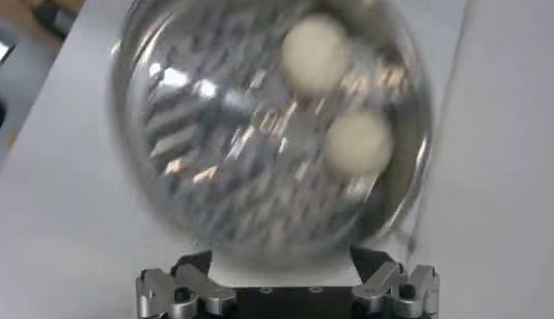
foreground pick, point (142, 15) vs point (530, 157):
point (142, 15)
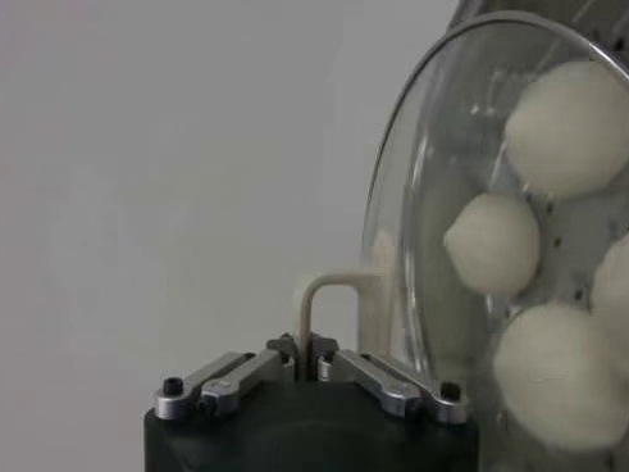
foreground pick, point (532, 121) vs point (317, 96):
point (532, 121)
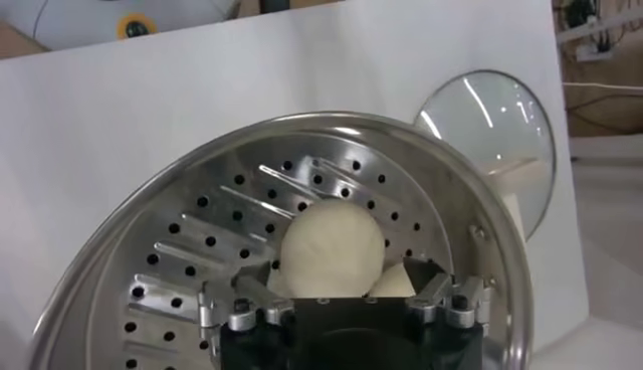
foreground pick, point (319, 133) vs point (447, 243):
point (319, 133)
